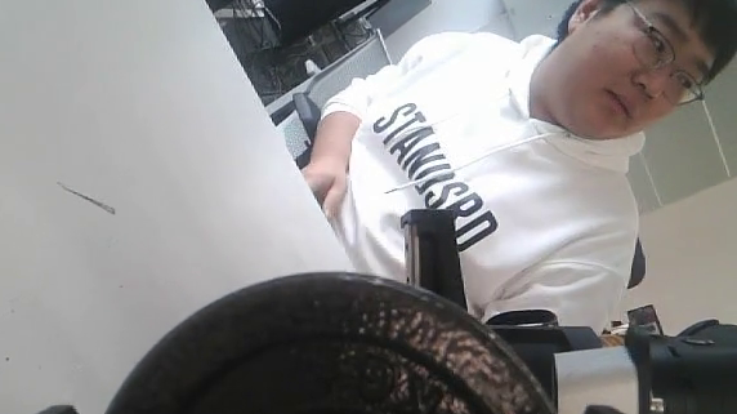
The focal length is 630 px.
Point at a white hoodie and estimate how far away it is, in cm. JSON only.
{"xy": [449, 138], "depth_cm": 82.1}
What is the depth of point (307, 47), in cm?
386.2
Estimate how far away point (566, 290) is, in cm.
75.2
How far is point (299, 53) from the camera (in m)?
3.774
